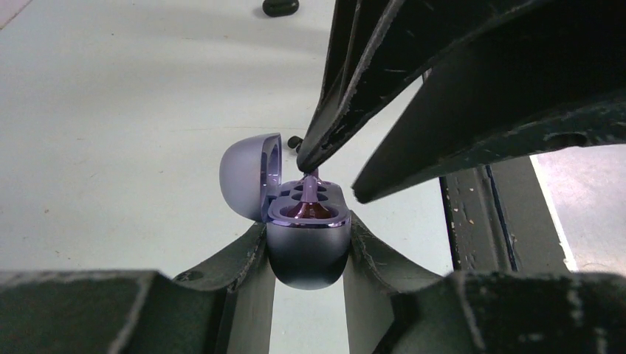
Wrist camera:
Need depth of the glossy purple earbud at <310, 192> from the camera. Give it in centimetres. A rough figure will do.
It's 11 cm away.
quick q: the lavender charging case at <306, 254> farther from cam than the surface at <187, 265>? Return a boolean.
False
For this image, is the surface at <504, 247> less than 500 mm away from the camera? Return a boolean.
True
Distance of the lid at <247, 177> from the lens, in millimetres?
Its depth is about 97 mm.
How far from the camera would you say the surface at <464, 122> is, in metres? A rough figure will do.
I'd say 0.09 m.
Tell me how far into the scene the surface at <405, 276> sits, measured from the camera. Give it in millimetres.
72 mm from the camera.
